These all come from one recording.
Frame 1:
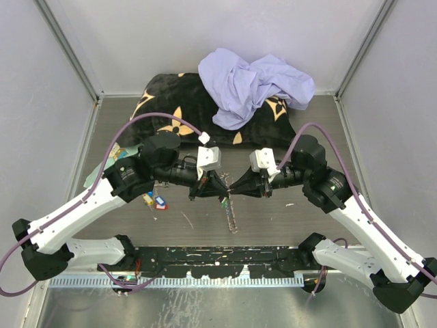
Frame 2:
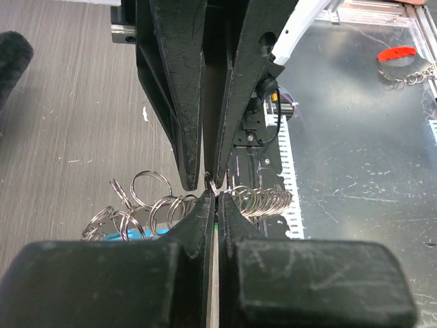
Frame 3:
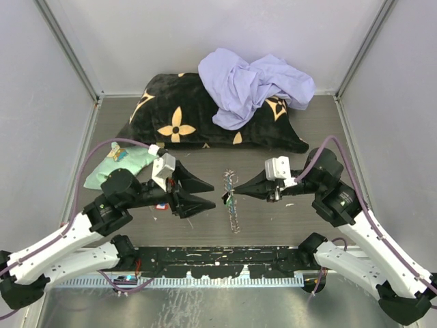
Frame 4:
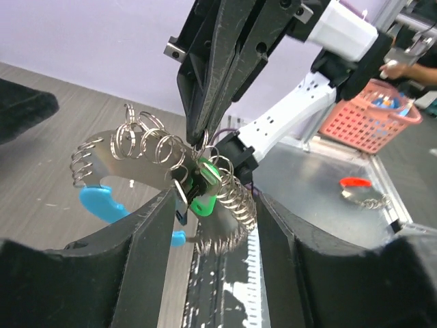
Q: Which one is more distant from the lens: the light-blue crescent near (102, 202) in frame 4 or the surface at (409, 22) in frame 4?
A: the surface at (409, 22) in frame 4
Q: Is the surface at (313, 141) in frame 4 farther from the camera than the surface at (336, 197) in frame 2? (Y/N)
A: Y
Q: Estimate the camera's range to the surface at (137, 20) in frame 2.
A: 4.8 inches
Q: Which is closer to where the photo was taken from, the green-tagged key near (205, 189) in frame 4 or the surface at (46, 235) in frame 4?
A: the green-tagged key near (205, 189) in frame 4
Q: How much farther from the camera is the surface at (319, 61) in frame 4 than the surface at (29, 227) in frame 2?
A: 3.0 inches
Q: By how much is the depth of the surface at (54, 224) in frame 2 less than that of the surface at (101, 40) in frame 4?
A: 10.9 inches
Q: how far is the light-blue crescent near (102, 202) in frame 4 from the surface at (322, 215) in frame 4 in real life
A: 22.4 inches
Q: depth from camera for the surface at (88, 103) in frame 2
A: 19.9 inches
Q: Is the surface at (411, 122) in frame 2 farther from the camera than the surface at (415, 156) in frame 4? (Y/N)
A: N
